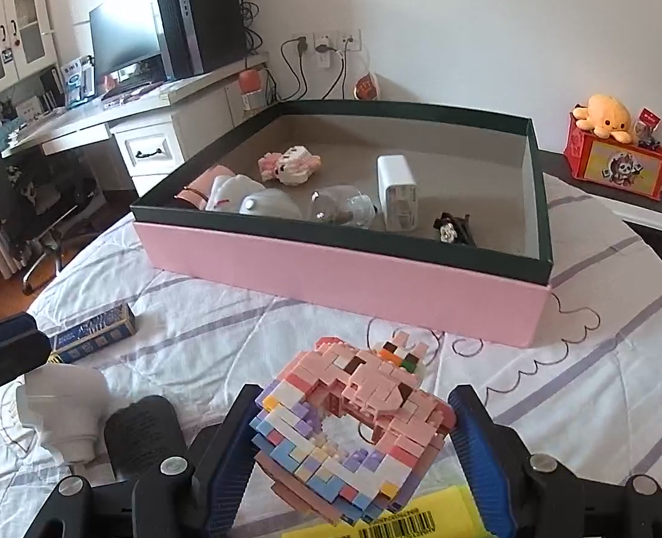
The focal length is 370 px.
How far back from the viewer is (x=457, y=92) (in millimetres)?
1126

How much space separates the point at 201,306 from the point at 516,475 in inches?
8.63

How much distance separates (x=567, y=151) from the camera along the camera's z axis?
1.050m

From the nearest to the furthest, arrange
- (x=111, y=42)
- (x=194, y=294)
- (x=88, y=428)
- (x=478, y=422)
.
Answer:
1. (x=478, y=422)
2. (x=88, y=428)
3. (x=194, y=294)
4. (x=111, y=42)

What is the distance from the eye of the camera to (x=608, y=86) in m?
0.874

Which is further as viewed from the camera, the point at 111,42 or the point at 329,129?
the point at 111,42

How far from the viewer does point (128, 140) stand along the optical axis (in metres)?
1.027

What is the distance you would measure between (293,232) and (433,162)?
0.724 ft

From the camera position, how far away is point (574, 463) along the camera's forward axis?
12.7cm

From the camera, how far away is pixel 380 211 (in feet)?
0.965

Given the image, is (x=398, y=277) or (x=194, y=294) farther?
(x=194, y=294)

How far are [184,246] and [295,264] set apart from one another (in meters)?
0.091

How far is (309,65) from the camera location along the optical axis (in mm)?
1234

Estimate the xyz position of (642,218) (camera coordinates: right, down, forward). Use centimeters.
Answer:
(87.0, -16.6, 77.7)

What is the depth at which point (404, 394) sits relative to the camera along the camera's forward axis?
98 millimetres

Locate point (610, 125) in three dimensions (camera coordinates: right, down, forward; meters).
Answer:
(0.791, -0.438, 0.799)

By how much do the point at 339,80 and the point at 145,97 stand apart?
26.65 inches
